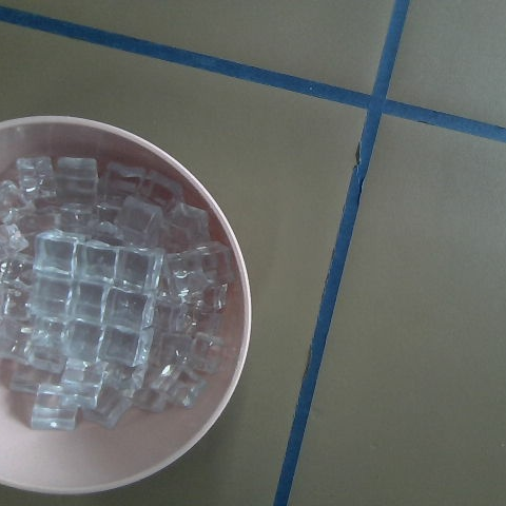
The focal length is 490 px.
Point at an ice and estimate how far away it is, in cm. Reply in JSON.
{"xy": [56, 411], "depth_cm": 30.4}
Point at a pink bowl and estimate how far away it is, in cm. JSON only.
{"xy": [89, 459], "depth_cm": 29.1}
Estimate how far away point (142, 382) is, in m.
0.309
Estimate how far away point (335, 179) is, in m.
0.347
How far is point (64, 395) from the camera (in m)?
0.304
